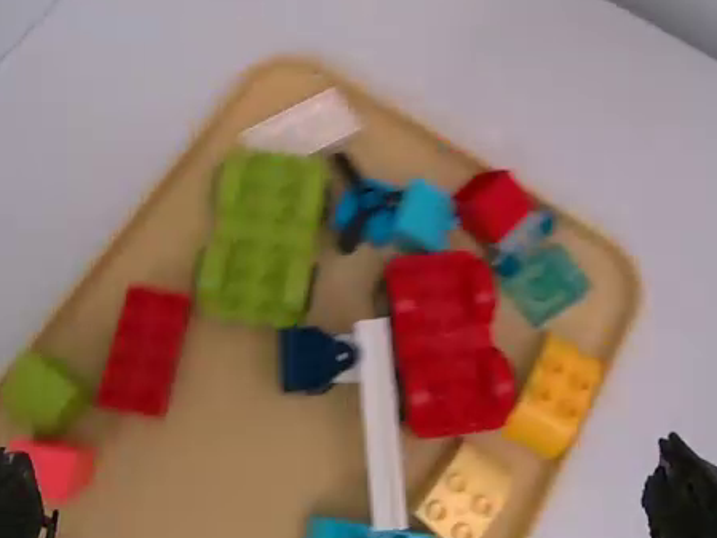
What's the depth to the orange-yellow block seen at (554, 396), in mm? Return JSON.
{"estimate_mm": 327}

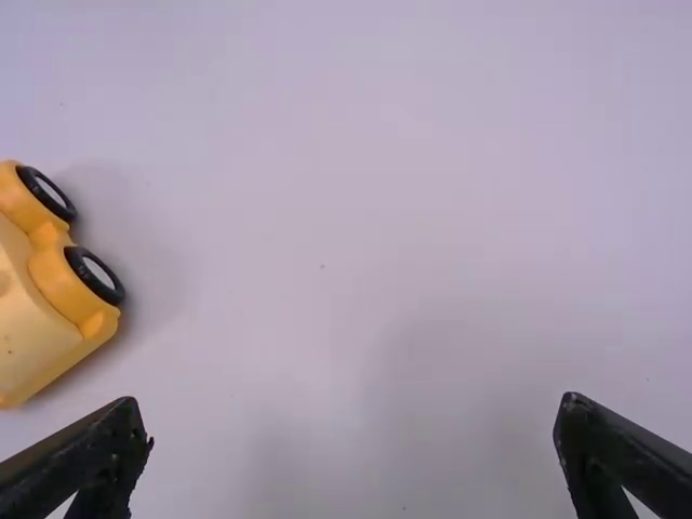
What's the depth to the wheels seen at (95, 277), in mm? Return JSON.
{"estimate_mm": 154}

